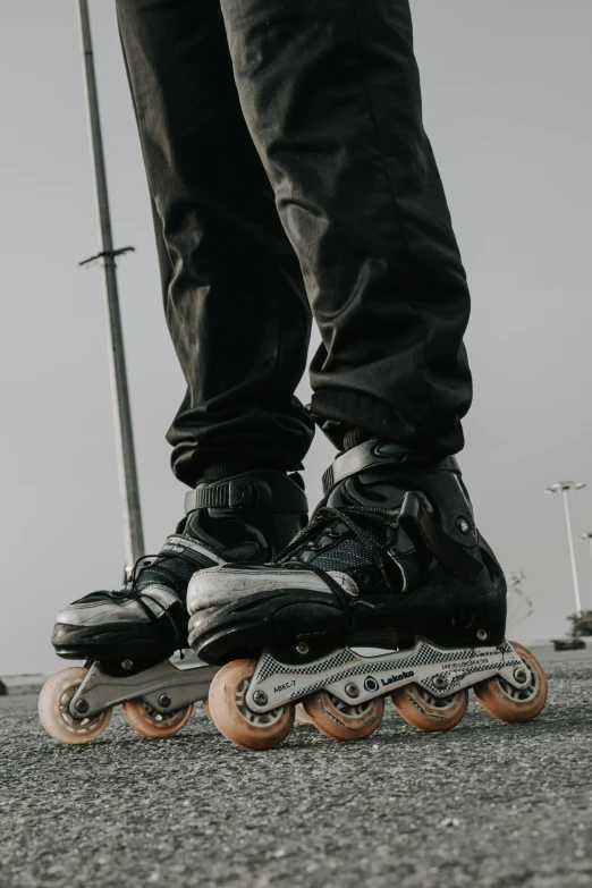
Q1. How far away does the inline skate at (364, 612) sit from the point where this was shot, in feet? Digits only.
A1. 4.4

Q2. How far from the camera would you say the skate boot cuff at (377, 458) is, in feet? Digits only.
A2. 4.7

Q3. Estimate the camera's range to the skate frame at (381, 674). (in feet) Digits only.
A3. 4.4

